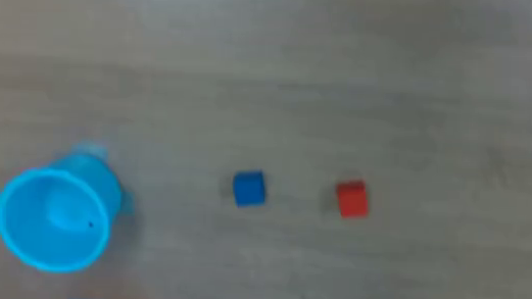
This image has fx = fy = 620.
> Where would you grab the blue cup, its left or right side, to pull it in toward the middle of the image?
Right
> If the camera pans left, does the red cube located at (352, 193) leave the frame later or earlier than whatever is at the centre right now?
Earlier
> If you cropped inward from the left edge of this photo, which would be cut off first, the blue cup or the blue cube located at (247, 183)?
The blue cup
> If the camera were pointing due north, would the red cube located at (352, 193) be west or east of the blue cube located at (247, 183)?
East
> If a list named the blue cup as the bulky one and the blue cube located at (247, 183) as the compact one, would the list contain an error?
No
